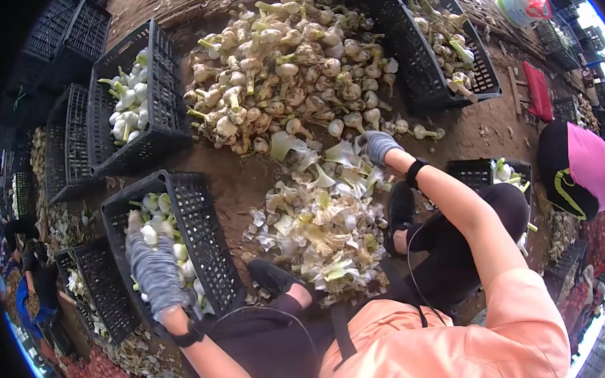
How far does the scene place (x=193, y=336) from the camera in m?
0.227

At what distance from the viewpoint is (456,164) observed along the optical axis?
66.0cm

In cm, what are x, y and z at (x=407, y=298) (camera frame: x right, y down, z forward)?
(22.1, 23.3, 38.3)

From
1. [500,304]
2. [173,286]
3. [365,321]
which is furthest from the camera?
[365,321]

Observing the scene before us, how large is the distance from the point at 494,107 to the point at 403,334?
1.106 meters

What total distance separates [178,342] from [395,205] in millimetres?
642

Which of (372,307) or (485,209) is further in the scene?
(372,307)

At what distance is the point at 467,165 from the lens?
1.932 ft

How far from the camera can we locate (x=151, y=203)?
20.97 inches

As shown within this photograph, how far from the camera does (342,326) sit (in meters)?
0.385

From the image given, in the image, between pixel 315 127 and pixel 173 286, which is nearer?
pixel 173 286

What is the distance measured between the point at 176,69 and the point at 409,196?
0.931 metres

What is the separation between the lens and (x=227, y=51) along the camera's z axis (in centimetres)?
57.2

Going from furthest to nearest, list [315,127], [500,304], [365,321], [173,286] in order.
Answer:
1. [315,127]
2. [365,321]
3. [173,286]
4. [500,304]

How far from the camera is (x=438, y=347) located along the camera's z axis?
0.169 meters

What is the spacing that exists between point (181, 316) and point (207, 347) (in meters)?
0.068

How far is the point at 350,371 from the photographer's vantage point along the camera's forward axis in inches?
8.62

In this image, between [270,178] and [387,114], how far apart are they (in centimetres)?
43.6

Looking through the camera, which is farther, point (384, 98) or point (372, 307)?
point (384, 98)

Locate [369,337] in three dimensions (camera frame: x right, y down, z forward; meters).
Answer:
(0.124, 0.283, 0.330)

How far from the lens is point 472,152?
2.281 ft

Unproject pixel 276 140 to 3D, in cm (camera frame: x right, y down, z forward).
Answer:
(-7.6, -14.1, 61.6)

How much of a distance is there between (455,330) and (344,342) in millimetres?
247
